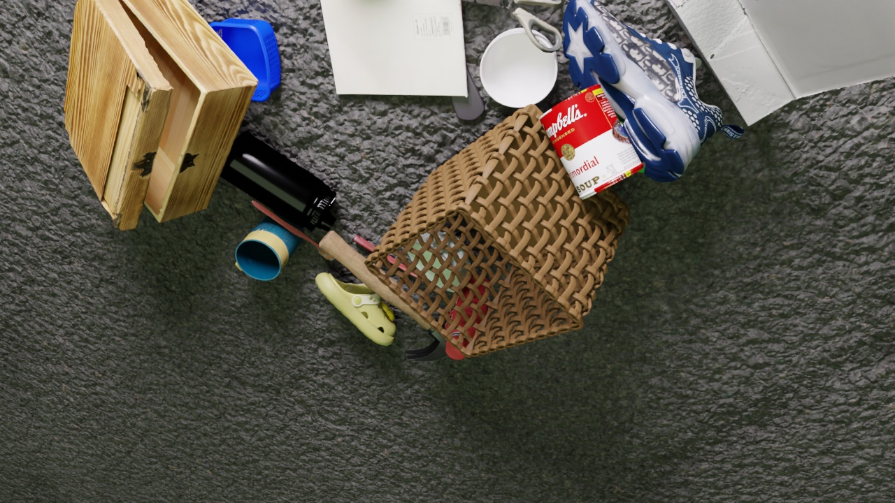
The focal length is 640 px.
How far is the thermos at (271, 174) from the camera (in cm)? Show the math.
Edges: (230, 151), (334, 220)
True span across the line of sight ≈ 20.7 cm
Span in the image = √((334 - 230)² + (220 - 151)²) = 125 px
Distance = focal length · true span / span in the image = 640 · 20.7 / 125 = 106.0 cm
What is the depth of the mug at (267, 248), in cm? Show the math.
Edges: (281, 226), (248, 275)
True span across the line of sight ≈ 10.5 cm
Span in the image = √((281 - 248)² + (275 - 226)²) = 59 px
Distance = focal length · true span / span in the image = 640 · 10.5 / 59 = 113.9 cm
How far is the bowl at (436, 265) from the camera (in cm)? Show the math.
Edges: (415, 241), (459, 284)
True span across the line of sight ≈ 10.4 cm
Span in the image = √((459 - 415)² + (284 - 241)²) = 62 px
Distance = focal length · true span / span in the image = 640 · 10.4 / 62 = 107.4 cm
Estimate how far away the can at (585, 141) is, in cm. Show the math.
Edges: (567, 98), (613, 185)
True span across the line of sight ≈ 12.4 cm
Span in the image = √((613 - 567)² + (185 - 98)²) = 98 px
Distance = focal length · true span / span in the image = 640 · 12.4 / 98 = 81.0 cm
